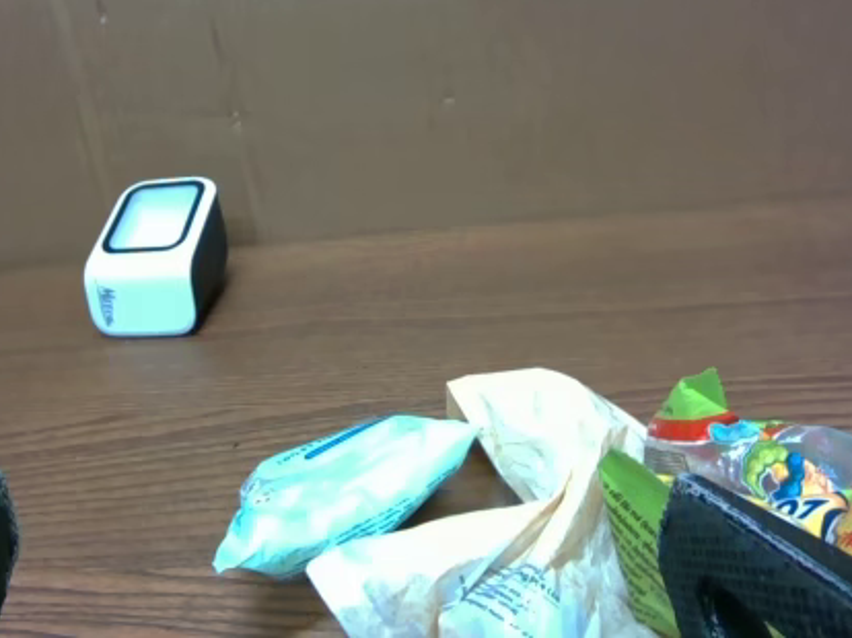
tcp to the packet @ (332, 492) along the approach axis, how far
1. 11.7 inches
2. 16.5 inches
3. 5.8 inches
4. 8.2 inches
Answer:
3
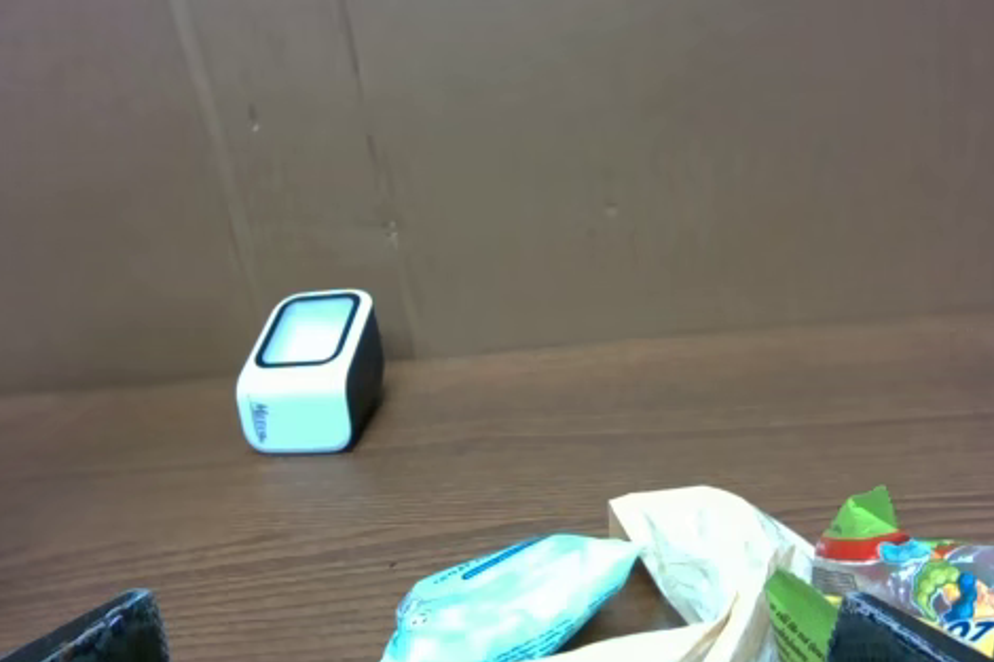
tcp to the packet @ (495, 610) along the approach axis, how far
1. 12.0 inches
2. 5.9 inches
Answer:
2
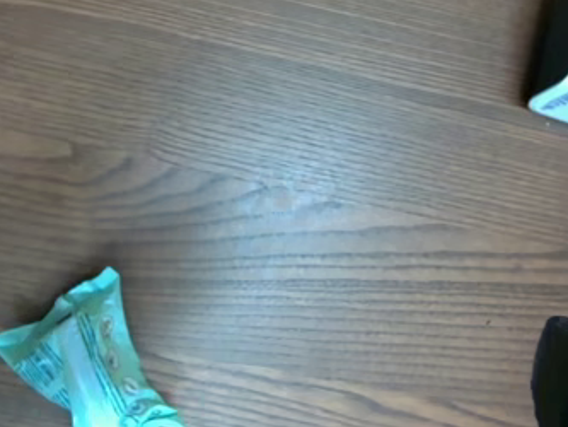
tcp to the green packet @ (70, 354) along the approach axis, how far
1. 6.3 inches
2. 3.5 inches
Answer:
1
